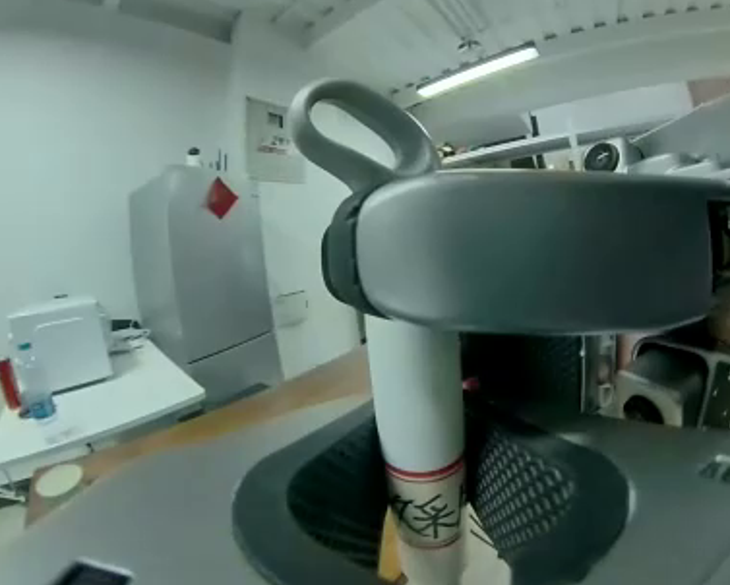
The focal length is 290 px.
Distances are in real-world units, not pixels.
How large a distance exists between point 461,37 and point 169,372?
3.277 metres

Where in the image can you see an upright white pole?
(417, 409)

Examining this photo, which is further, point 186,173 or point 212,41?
point 212,41

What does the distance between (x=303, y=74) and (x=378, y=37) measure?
80.0 centimetres

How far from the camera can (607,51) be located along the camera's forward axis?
72.96 inches

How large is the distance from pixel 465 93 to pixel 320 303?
3.223 meters

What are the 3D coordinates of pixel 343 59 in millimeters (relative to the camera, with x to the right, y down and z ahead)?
(-308, -2290, 2376)

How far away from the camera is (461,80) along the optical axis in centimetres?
220.1

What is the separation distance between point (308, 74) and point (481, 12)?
1629 mm

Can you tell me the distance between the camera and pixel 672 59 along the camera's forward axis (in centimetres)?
140.9

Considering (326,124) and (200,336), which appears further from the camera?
(326,124)

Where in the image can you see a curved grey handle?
(403, 136)

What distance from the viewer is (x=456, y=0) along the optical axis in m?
1.540

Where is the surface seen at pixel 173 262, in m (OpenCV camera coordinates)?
(-0.814, -0.100, 1.171)

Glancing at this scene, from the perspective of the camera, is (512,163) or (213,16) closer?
(213,16)

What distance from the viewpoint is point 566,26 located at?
1.660 metres

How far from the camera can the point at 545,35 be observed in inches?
73.95

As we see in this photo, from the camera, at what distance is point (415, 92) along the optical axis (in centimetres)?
308.7

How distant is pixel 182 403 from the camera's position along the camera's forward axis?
736 millimetres
